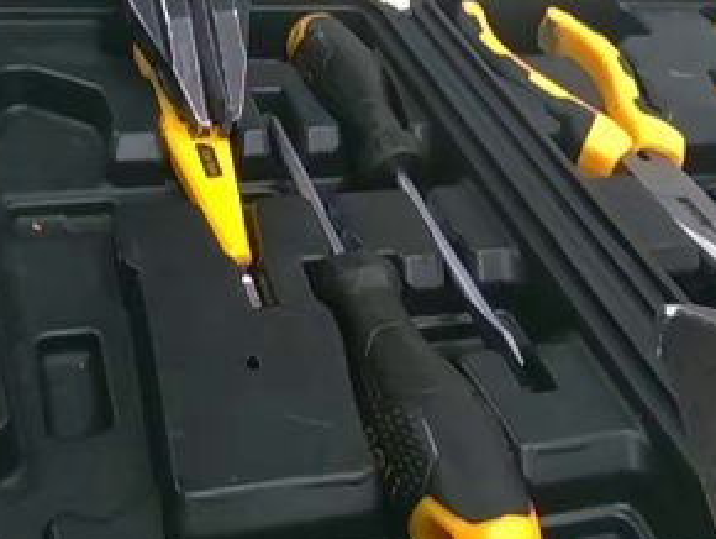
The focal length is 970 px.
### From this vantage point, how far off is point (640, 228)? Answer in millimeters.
257 mm

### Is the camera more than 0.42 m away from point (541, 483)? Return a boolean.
False

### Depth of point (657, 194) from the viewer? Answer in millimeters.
272 mm

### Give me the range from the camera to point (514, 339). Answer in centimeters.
22.8 cm

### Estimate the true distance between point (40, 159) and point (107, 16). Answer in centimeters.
6.3 cm

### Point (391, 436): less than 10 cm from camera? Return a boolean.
False

